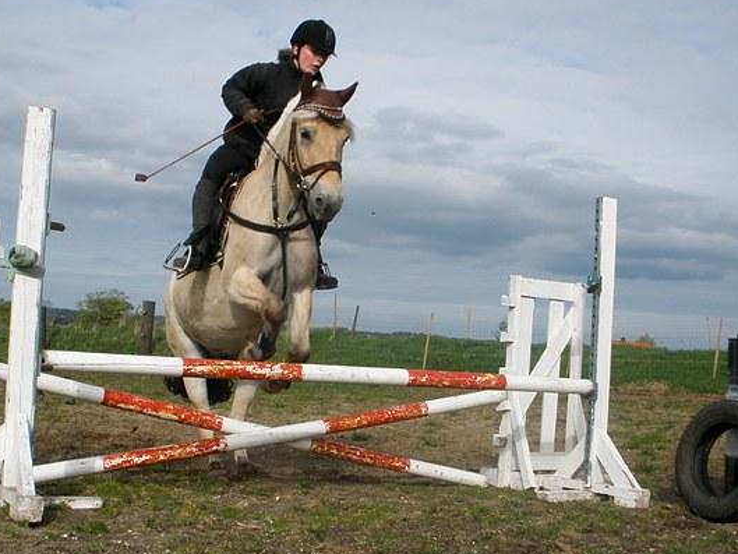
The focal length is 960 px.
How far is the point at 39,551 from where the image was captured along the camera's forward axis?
3.70 meters

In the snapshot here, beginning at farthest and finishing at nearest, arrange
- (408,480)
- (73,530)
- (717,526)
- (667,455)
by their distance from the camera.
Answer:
(667,455), (408,480), (717,526), (73,530)

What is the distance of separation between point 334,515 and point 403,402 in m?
7.59

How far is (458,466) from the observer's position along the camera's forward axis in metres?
7.07

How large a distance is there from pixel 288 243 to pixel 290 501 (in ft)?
4.83

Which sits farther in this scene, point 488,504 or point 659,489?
point 659,489

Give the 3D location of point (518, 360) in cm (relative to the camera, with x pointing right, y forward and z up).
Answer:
(97, 630, -54)

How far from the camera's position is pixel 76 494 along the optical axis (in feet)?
16.0

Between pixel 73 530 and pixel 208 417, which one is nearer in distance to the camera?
pixel 73 530

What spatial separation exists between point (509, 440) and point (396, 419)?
0.98 metres

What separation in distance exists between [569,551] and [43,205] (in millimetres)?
2881

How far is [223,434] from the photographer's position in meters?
5.36

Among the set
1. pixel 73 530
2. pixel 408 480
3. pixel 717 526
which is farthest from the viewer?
pixel 408 480

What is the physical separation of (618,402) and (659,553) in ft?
29.4

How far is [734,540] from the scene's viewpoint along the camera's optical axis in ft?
14.9

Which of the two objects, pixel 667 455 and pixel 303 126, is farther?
pixel 667 455

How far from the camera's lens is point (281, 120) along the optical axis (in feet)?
18.0

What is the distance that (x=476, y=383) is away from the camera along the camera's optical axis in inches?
221

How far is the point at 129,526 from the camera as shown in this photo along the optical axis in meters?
4.20

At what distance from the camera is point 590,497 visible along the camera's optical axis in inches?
228

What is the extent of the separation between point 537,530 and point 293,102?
8.79 feet

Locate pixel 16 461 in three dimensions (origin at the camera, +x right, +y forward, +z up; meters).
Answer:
(-1.65, 4.40, -0.86)

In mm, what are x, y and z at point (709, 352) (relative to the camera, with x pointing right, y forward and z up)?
(8576, 24746, -1900)
